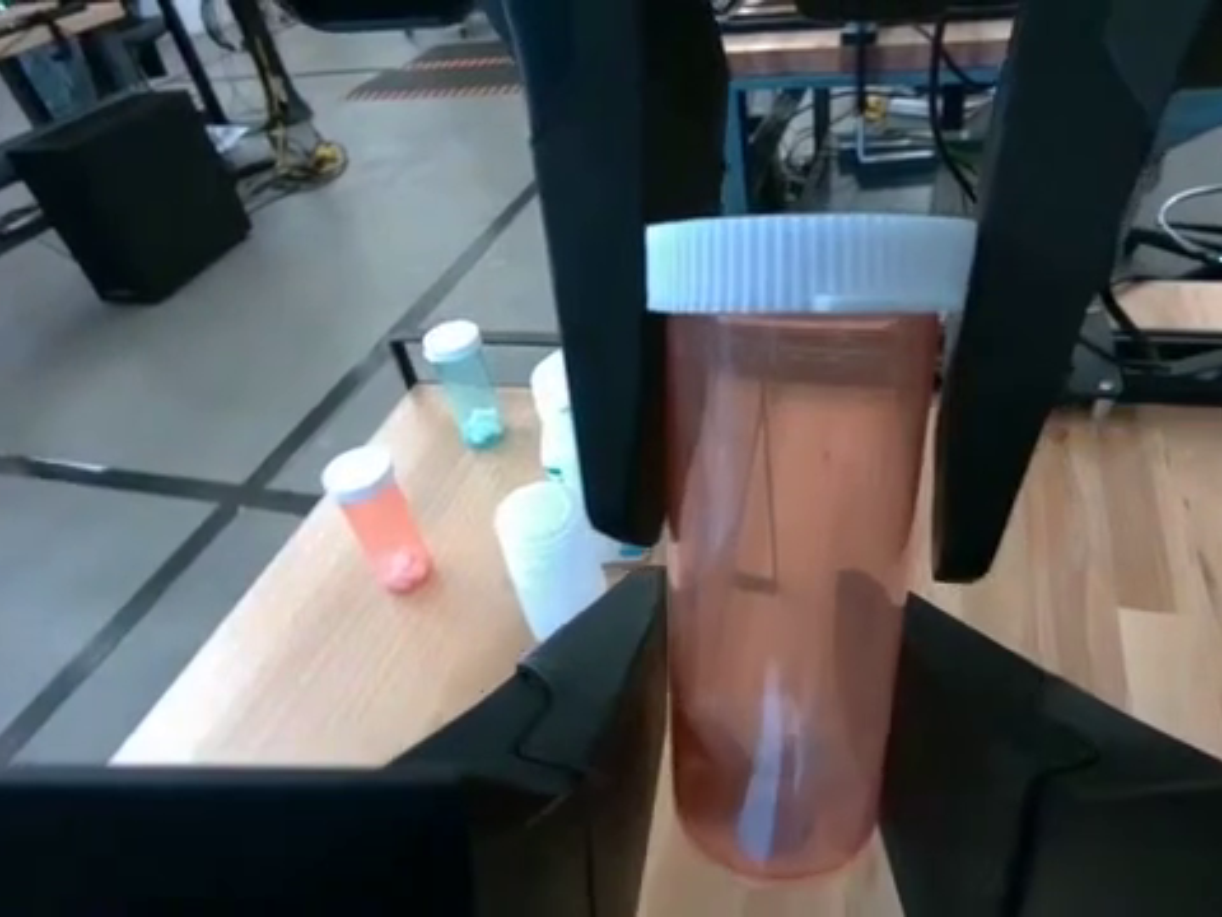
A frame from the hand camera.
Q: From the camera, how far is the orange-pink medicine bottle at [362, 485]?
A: 31.8 cm
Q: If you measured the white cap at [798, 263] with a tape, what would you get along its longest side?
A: 2.9 cm
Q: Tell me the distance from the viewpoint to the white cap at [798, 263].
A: 6.8 cm
